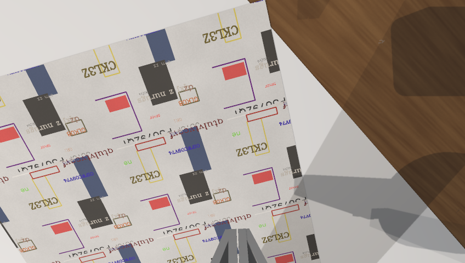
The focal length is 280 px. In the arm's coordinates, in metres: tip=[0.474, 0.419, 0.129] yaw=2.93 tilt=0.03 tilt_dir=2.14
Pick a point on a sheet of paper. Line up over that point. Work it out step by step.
Sheet of paper: pixel (155, 149)
Spot straight below the gripper: (233, 173)
Offset right in the picture: about -0.049 m
Offset up in the picture: about 0.020 m
Picture right, in the arm's axes = (cos(yaw), sin(yaw)) = (cos(2.93), sin(2.93)) = (-0.978, 0.210)
Picture up, in the arm's axes = (-sin(yaw), cos(yaw)) = (-0.210, -0.978)
Move = offset right * picture right + offset up * picture up = -0.049 * (-0.978, 0.210) + 0.020 * (-0.210, -0.978) = (0.044, -0.030) m
Goal = tip + move = (0.474, 0.419) + (0.044, -0.030) = (0.518, 0.389) m
Distance to move = sqrt(0.044^2 + (-0.030)^2) = 0.053 m
Lined up already (within 0.02 m)? 0.053 >= 0.02, so no
